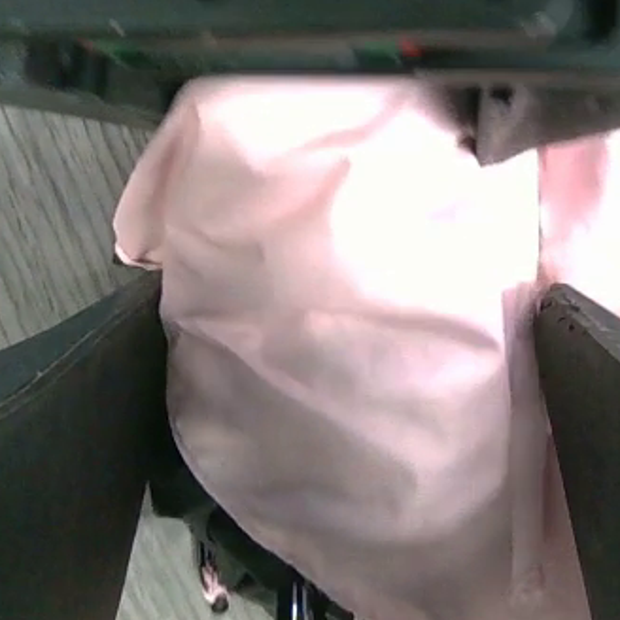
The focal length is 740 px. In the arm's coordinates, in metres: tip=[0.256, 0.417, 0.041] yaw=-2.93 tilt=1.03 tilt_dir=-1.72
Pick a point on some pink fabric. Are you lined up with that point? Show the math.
Pink fabric: pixel (358, 273)
Spot straight below the gripper: (353, 296)
Offset right in the picture ≈ -0.020 m
Offset up in the picture ≈ 0.006 m
Picture right, in the arm's axes = (cos(yaw), sin(yaw)) = (cos(-2.93), sin(-2.93)) = (-0.978, -0.210)
Picture up, in the arm's axes = (-sin(yaw), cos(yaw)) = (0.210, -0.978)
Move = offset right × picture right + offset up × picture up = -0.020 × (-0.978, -0.210) + 0.006 × (0.210, -0.978) = (0.021, -0.002) m
Goal = tip + move = (0.256, 0.417) + (0.021, -0.002) = (0.277, 0.415) m
Length of the move = √(0.021² + (-0.002)²) = 0.021 m
Lined up (within 0.02 m)? 0.021 ≥ 0.02, so no
